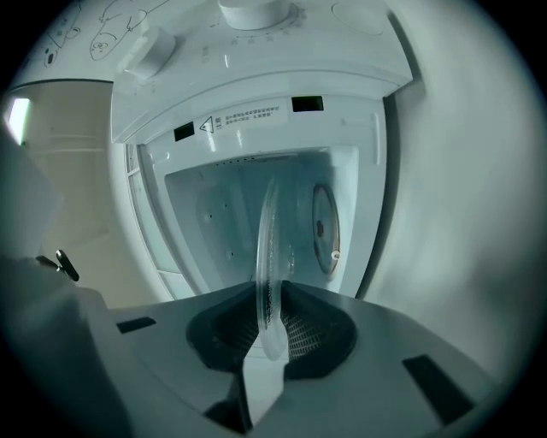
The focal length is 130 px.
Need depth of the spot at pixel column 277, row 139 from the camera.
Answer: Somewhere near 0.087 meters.
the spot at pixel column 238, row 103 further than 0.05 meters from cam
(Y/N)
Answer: Y.
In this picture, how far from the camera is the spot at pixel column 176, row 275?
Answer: About 1.154 meters from the camera.
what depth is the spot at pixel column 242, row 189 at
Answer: 0.355 meters from the camera.
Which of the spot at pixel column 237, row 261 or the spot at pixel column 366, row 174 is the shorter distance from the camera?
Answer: Going with the spot at pixel column 366, row 174.
